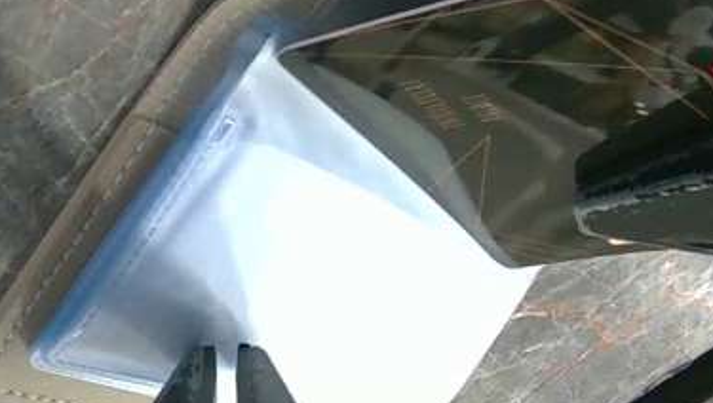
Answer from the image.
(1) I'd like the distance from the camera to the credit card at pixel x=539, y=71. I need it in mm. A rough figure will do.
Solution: around 117 millimetres
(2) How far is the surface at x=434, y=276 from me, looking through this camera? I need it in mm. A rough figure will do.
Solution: around 161 millimetres
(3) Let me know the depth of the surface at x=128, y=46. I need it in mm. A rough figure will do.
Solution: around 113 millimetres
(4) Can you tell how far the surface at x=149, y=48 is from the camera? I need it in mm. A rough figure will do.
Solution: around 115 millimetres
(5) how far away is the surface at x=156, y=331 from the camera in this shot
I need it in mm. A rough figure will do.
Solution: around 137 millimetres
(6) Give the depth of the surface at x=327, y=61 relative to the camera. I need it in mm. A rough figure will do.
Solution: around 118 millimetres
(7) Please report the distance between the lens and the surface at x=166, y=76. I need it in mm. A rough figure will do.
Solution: around 117 millimetres
